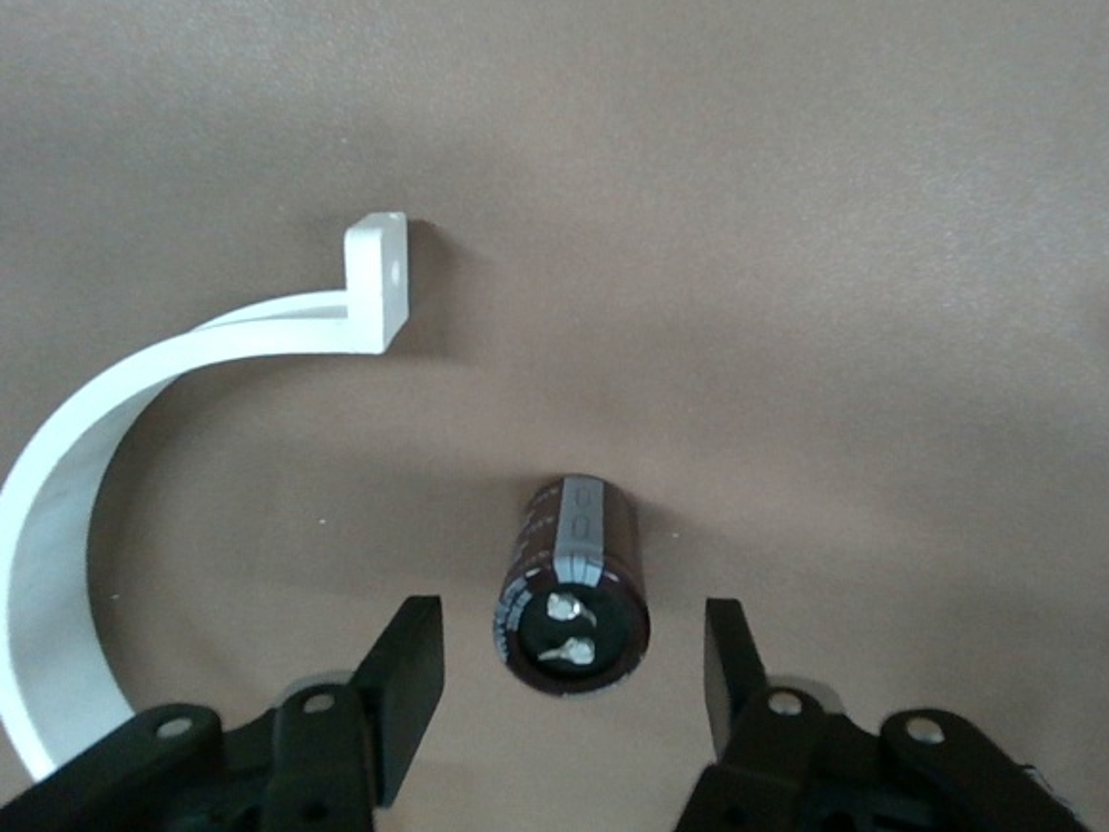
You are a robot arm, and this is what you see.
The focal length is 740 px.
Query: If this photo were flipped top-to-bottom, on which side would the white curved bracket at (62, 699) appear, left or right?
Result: left
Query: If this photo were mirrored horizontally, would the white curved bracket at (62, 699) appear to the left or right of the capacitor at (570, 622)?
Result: right
